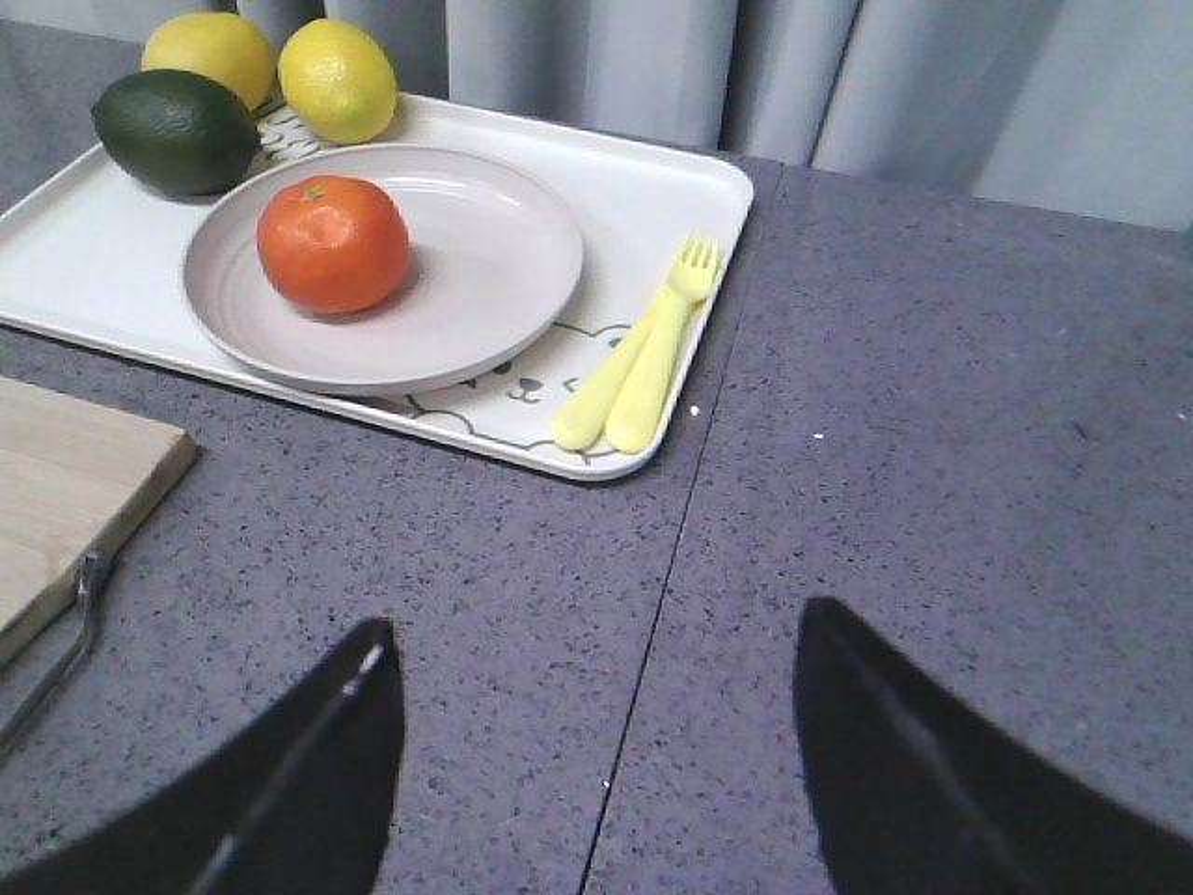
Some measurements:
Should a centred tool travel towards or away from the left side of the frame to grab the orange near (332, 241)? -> Towards.
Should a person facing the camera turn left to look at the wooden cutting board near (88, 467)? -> No.
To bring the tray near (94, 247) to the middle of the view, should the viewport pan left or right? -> Left.
